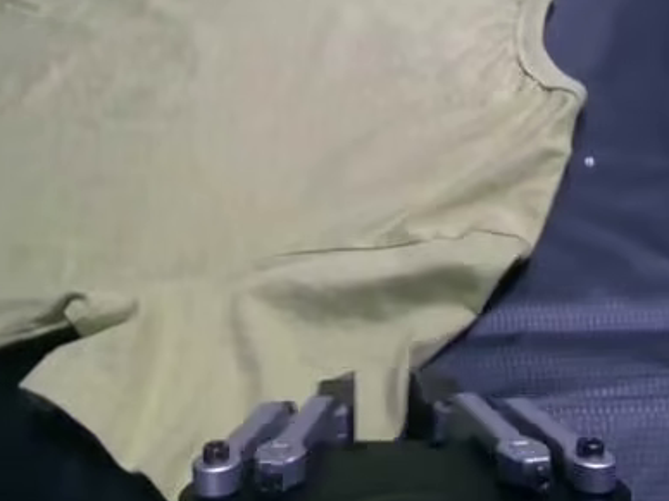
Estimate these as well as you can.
Operator: Which has the larger depth value, pixel <68, 216> or pixel <223, 417>?
Robot: Pixel <68, 216> is further away.
Operator: Tell me the distance between pixel <68, 216> and pixel <75, 465>. Give it in inches.
Robot: The distance is about 6.5 in.
Operator: Could you figure out which of pixel <173, 276> and pixel <75, 465> is farther away?
Robot: That's pixel <173, 276>.
Operator: Roughly how far is pixel <268, 33> from pixel <431, 307> in the actual scene? Give it in inches.
Robot: Around 11.5 in.
Operator: What's the distance to pixel <431, 307> from the camera position? Give it in inches.
Robot: 10.0 in.
Operator: Of the two, pixel <268, 33> and pixel <85, 498>, which is closest to the camera?
Robot: Pixel <85, 498>, by the look of it.
